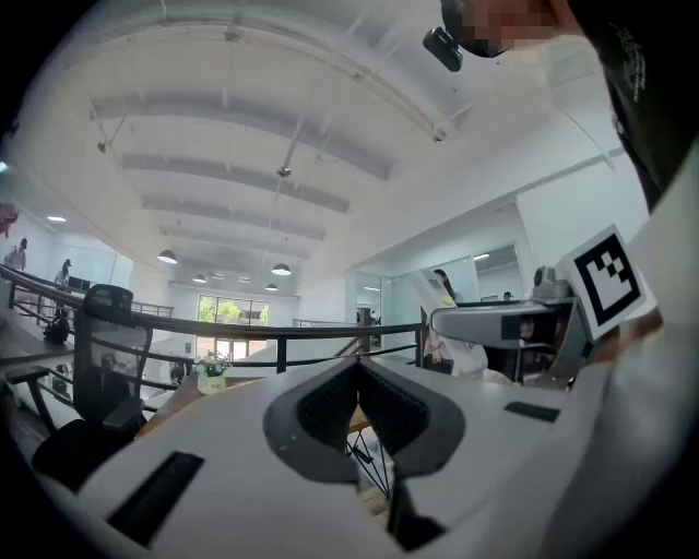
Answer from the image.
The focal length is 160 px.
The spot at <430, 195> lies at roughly 7 ft from the camera.
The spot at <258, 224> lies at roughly 14 ft from the camera.
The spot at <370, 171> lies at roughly 9 ft from the camera.
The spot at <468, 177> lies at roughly 5 ft from the camera.
